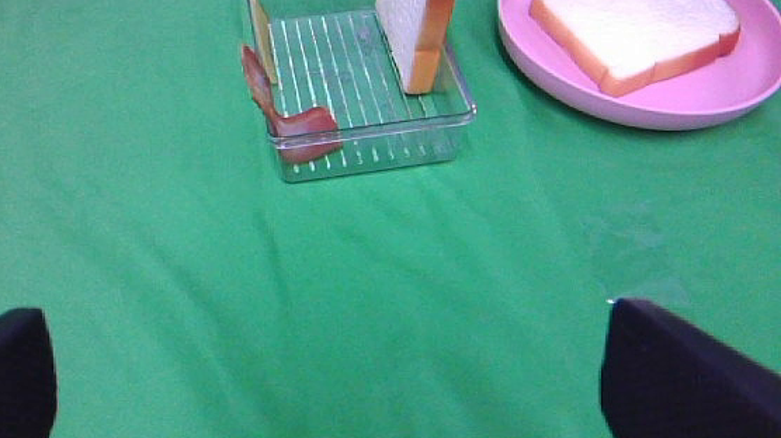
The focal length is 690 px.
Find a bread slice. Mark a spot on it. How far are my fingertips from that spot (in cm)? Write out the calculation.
Where the fingertips would meet: pixel (328, 352), depth ≈ 12.1 cm
Bread slice: pixel (635, 28), depth ≈ 51.6 cm
Ahead = object depth - fingertip depth = 51.6 - 12.1 = 39.5 cm
Right of the fingertips ≈ 22.6 cm
Down from the fingertips ≈ -13.6 cm
Straight-line distance = √(ahead² + right² + down²) = √(39.5² + 22.6² + (-13.6)²) = 47.5 cm
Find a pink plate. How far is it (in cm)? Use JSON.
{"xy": [714, 94], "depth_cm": 50.6}
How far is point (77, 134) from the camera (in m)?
0.496
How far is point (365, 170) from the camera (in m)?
0.471
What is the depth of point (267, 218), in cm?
44.7
